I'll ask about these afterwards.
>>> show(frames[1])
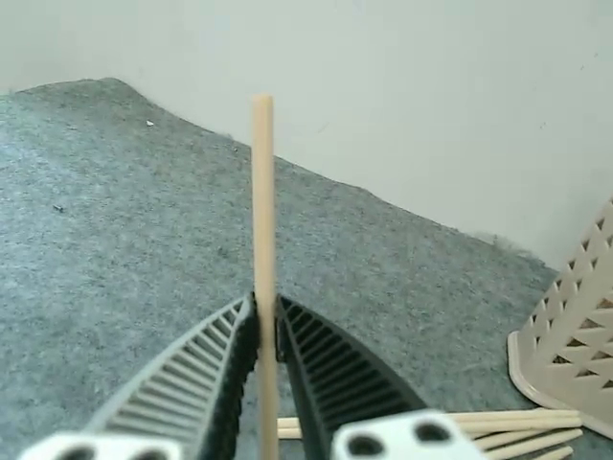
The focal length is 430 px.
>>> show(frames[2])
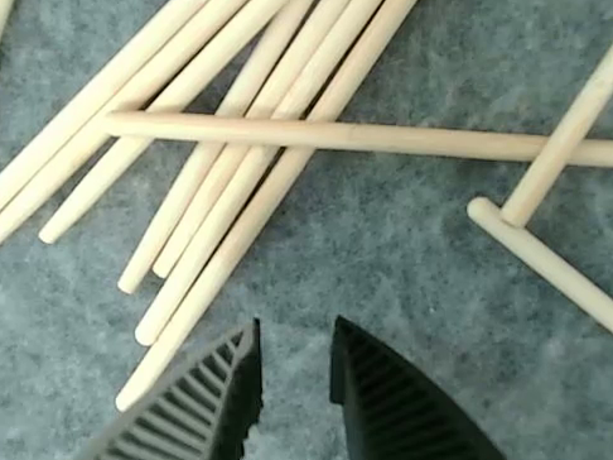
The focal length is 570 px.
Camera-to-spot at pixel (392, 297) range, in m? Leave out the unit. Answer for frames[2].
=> 0.13
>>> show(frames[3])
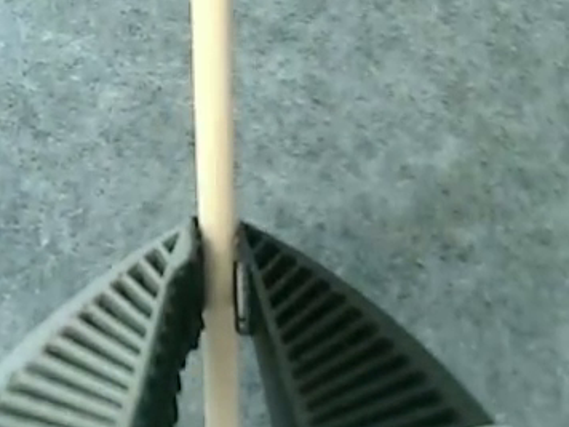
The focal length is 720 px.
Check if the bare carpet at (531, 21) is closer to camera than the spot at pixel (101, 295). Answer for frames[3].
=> No
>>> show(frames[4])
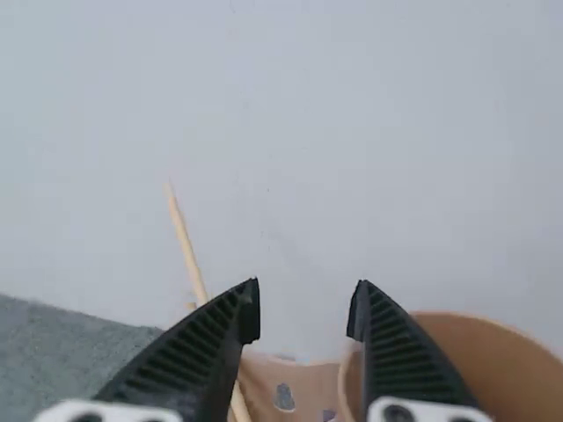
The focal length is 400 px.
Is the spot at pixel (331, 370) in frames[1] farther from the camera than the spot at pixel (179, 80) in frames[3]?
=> No
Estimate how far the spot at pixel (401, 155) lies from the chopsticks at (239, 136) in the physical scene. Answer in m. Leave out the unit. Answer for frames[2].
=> 0.04
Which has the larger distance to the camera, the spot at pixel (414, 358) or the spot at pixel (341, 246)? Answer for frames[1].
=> spot at pixel (341, 246)
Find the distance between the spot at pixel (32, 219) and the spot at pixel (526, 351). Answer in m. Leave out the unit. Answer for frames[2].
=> 0.12
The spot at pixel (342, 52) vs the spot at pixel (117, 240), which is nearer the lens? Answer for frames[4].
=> spot at pixel (342, 52)
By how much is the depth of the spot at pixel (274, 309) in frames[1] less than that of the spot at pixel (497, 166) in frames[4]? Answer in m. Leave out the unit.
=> 0.13
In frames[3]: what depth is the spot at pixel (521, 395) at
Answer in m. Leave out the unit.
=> 0.17
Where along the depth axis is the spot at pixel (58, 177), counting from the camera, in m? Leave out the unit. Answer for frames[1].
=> 0.32
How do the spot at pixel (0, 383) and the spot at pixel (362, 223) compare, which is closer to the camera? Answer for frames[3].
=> spot at pixel (0, 383)
